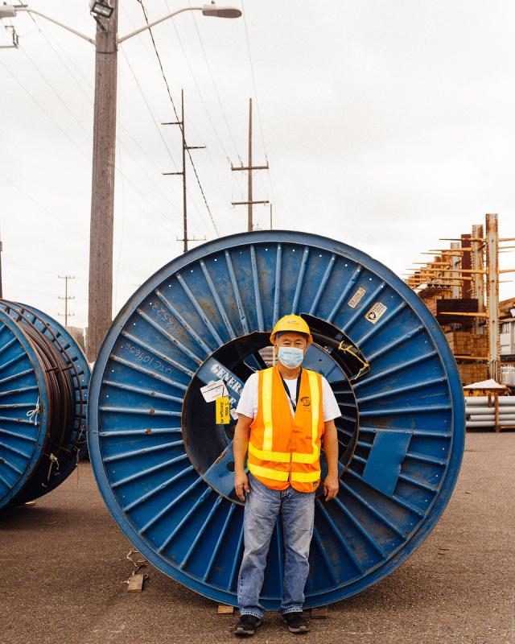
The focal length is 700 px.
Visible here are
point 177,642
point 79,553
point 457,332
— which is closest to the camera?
point 177,642

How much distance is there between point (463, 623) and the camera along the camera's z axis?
4496 millimetres

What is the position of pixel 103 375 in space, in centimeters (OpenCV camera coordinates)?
(-114, 39, 517)

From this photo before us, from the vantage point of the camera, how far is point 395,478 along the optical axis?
189 inches

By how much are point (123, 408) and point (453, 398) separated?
2.35 meters

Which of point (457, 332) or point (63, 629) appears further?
point (457, 332)

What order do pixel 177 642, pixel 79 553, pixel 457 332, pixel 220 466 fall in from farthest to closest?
1. pixel 457 332
2. pixel 79 553
3. pixel 220 466
4. pixel 177 642

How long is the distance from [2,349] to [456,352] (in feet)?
63.0

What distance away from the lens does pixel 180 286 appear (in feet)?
17.2

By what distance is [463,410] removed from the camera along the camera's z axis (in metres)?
4.78

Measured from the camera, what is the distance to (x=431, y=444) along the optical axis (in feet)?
15.9

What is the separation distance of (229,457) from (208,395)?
1.54ft

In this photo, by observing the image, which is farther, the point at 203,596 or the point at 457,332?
the point at 457,332

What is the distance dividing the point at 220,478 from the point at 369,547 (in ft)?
3.71

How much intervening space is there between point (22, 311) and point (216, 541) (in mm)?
5207

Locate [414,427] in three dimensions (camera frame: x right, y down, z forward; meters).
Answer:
(1.09, 0.74, 4.87)

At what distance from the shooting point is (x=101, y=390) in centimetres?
517

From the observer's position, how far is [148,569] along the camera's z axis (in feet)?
19.0

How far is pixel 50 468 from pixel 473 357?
1843 centimetres

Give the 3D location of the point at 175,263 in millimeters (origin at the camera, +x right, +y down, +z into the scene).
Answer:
(-616, -435, 5230)

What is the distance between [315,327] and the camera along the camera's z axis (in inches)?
204

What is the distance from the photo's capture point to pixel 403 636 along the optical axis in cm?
427
